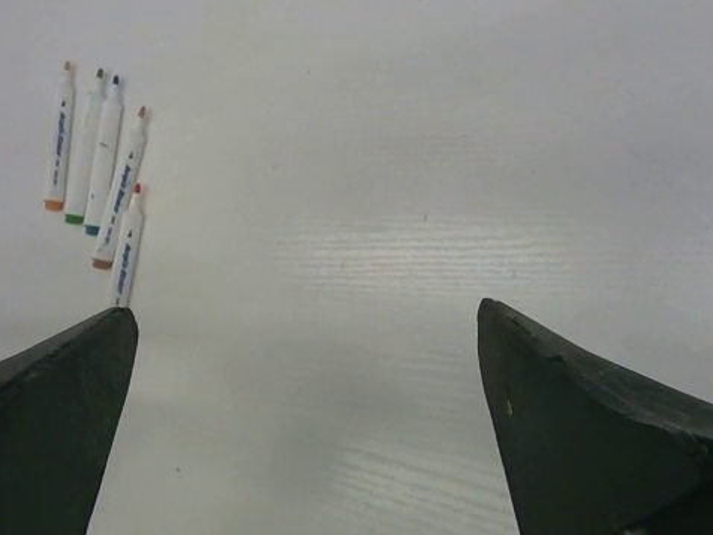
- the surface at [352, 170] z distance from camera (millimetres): 305
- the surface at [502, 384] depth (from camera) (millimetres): 131
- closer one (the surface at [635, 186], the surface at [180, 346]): surface at [635, 186]
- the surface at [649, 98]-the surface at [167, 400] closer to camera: surface at [649, 98]
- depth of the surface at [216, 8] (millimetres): 362
